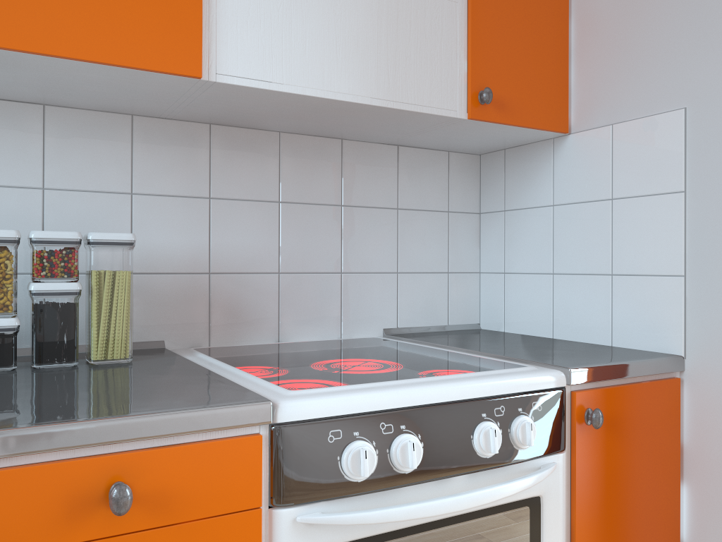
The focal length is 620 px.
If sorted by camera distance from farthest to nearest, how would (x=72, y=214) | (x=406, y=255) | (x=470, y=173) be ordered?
(x=470, y=173) → (x=406, y=255) → (x=72, y=214)

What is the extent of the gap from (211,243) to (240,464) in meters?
0.77

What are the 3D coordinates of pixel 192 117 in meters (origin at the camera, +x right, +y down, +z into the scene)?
(-0.36, -0.35, 1.49)

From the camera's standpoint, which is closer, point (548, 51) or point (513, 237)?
point (548, 51)

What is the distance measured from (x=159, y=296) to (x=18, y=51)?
64 cm

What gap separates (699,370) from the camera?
136cm

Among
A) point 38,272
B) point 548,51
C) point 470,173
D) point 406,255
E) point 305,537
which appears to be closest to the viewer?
point 305,537

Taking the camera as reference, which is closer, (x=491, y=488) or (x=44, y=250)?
(x=491, y=488)

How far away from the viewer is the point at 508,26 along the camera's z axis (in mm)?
1550

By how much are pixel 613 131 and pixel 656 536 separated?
3.06 ft

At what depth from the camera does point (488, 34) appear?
1.52 meters

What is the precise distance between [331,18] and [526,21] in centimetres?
56

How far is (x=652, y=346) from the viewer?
1.45m

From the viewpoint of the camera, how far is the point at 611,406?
1.27 meters

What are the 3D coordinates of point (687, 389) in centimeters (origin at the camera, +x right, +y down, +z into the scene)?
(76, 28, 138)

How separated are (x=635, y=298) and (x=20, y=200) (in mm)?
1417

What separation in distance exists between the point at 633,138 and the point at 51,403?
1359 millimetres

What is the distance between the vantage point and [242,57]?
123cm

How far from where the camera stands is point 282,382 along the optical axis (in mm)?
1052

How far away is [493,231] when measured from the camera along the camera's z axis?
6.28ft

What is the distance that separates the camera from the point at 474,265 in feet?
6.43

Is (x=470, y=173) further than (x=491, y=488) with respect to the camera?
Yes

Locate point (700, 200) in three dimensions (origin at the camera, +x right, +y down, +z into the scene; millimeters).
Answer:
(778, -139, 1357)
